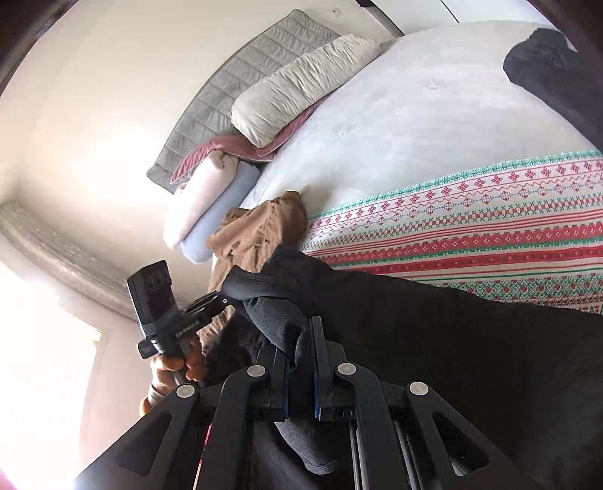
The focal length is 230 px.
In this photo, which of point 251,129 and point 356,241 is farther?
point 251,129

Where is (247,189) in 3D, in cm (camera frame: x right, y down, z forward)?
(-27.1, -36.3, 109.2)

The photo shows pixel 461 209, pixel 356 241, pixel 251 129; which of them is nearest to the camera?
pixel 461 209

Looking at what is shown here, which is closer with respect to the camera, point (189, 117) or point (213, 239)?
point (213, 239)

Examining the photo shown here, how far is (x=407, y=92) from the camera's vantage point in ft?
1.49

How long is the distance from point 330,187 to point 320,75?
2.574 ft

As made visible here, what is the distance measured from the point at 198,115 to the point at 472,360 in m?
1.66

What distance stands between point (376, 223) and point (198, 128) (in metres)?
1.41

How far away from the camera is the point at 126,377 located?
1.02 metres

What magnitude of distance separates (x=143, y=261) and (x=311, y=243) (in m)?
1.62

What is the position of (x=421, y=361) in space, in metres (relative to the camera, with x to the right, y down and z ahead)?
(0.095, 0.079, 0.153)

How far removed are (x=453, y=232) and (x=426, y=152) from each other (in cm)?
18.2

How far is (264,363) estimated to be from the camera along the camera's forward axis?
8.4 cm

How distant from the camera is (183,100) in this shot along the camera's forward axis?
1.10 meters

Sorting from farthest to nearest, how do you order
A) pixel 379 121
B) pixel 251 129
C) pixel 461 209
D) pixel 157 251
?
1. pixel 157 251
2. pixel 251 129
3. pixel 379 121
4. pixel 461 209

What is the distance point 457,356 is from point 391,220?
24.4 cm

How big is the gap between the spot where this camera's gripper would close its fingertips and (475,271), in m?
0.21

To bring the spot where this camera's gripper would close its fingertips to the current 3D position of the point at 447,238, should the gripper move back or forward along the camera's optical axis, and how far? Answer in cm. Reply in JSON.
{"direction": "forward", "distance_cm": 12.2}

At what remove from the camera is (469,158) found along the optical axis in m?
0.26

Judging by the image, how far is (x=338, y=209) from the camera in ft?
1.52

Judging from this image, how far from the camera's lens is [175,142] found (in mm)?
1200

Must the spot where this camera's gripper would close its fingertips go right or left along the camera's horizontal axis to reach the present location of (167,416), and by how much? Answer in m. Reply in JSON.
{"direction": "left", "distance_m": 0.042}

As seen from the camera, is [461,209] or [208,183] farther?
[208,183]

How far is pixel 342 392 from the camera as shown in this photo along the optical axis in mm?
69

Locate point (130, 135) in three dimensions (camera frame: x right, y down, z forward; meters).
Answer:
(-1.148, -0.845, 1.052)

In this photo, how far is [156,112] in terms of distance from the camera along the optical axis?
1.07 m

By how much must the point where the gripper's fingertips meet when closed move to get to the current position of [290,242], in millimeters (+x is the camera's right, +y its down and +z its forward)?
(-26, -79, 372)
